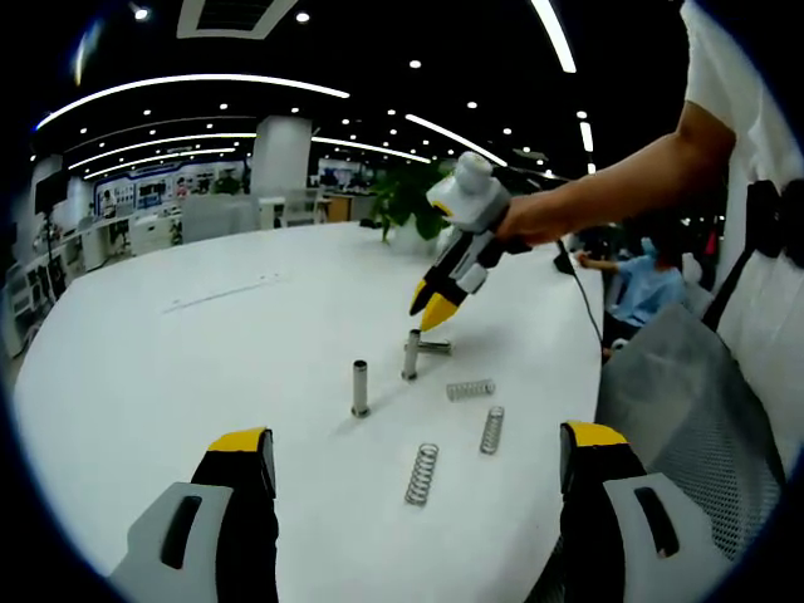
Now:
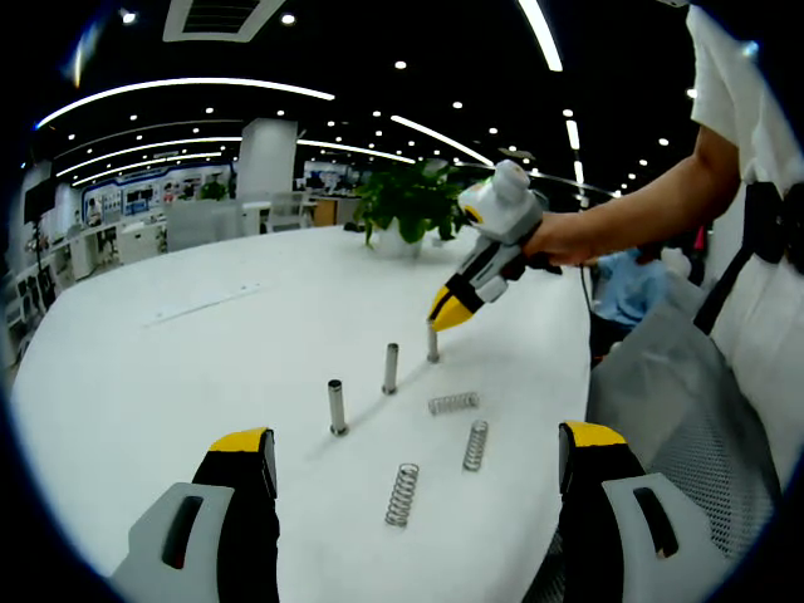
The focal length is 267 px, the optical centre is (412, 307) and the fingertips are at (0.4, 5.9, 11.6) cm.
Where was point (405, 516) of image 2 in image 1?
[424, 495]
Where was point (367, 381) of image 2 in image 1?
[387, 367]
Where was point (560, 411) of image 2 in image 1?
[573, 400]
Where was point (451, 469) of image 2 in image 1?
[469, 451]
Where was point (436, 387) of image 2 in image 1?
[454, 374]
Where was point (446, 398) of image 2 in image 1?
[464, 385]
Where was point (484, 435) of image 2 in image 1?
[500, 420]
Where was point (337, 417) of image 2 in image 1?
[359, 399]
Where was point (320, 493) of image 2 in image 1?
[340, 472]
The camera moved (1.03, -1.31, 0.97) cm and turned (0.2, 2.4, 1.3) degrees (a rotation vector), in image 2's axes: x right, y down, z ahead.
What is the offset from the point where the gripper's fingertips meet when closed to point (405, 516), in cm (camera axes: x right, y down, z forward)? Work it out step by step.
Match in image 1: (424, 495)
Lens distortion: too large to triangulate
Depth ≈ 15.0 cm
Right of the camera ≈ -0.5 cm
Down from the camera ≈ 15.2 cm
From the fingertips = (right, down, depth) − fingertips = (-0.5, 15.2, 15.0) − (0.4, 5.9, 11.6) = (-0.9, 9.3, 3.4) cm
If I closed now, would that point be between the fingertips? no
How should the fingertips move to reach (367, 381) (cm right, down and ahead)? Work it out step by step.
Match in image 1: (387, 367)
Lens distortion: too large to triangulate
Depth ≈ 29.0 cm
Right of the camera ≈ -5.0 cm
Down from the camera ≈ 8.3 cm
From the fingertips = (right, down, depth) − fingertips = (-5.0, 8.3, 29.0) − (0.4, 5.9, 11.6) = (-5.4, 2.4, 17.4) cm
If I closed now, would that point be between the fingertips? no
